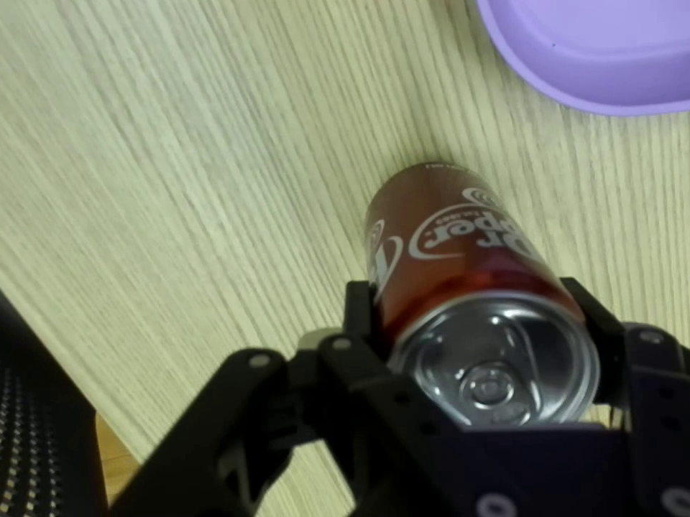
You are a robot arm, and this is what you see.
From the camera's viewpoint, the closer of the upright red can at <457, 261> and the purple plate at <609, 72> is the upright red can.
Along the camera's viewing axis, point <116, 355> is 277 millimetres out.
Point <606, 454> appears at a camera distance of 85 millimetres.
